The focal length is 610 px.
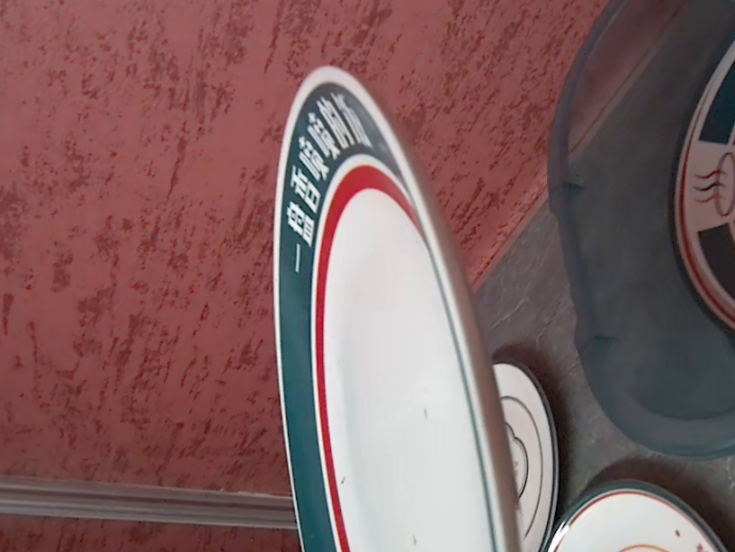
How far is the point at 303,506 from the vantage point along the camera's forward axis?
0.221m

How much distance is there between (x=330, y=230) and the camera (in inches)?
6.90

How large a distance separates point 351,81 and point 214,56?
362 mm

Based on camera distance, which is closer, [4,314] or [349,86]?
[349,86]

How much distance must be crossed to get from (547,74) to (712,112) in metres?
0.175

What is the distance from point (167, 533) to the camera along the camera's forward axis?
94.9 centimetres

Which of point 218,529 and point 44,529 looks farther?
point 218,529

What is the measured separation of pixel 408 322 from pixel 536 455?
33.4 cm

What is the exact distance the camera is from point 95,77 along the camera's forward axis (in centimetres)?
47.9

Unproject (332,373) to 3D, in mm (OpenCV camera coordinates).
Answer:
(-9, 29, 198)

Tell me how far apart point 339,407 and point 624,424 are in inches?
5.37

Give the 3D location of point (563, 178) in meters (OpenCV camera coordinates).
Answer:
(0.116, -0.054, 0.344)

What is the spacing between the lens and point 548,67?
46.4 cm

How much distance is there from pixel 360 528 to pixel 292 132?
0.364ft

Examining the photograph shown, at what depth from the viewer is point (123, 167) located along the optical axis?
1.753 ft

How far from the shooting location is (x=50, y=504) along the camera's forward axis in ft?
2.999

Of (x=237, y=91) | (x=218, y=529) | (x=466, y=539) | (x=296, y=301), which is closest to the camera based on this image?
(x=466, y=539)

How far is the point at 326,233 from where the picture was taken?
179 millimetres

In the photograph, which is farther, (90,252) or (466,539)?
(90,252)

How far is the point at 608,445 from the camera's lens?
0.372 m

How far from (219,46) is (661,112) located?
30.8 centimetres

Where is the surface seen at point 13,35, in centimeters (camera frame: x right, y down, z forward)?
(-21.6, -14.1, 46.0)

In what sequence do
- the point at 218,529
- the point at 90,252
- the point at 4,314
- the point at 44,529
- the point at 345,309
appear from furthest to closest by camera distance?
the point at 218,529 → the point at 44,529 → the point at 4,314 → the point at 90,252 → the point at 345,309
